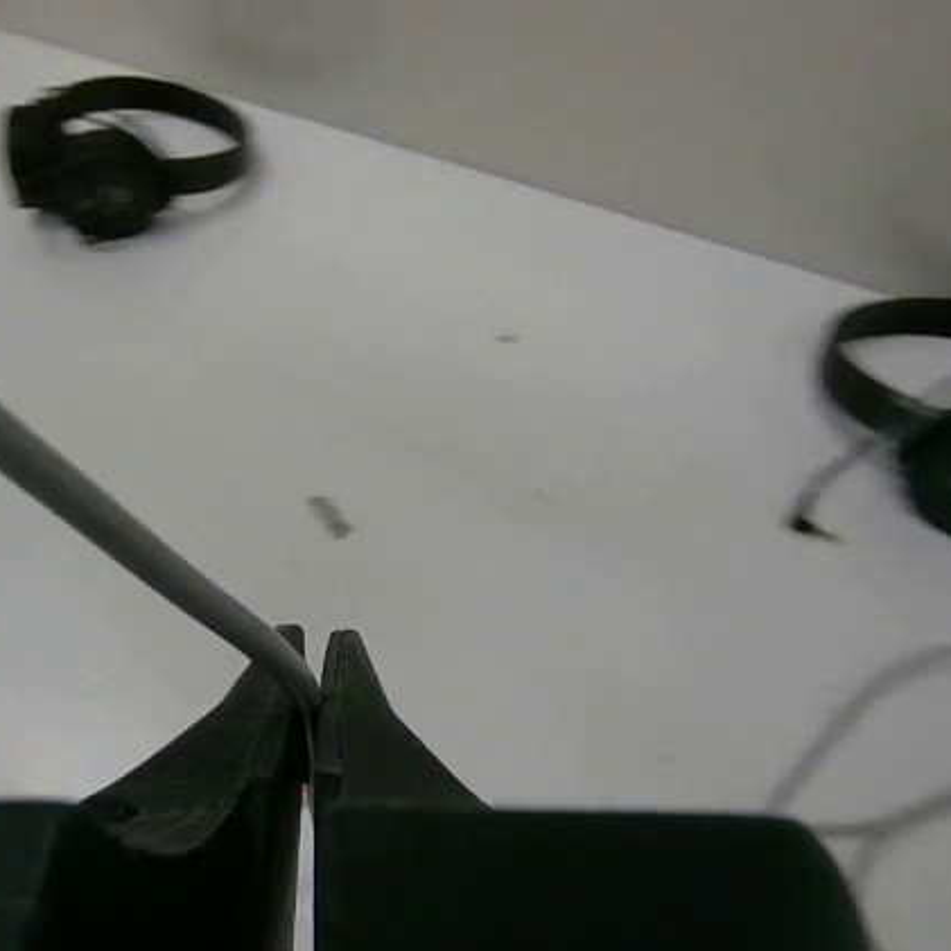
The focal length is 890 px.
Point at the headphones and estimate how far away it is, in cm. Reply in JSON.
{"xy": [98, 179], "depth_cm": 57.0}
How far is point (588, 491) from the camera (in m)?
0.482
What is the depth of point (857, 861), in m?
0.373
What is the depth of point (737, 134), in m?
0.525
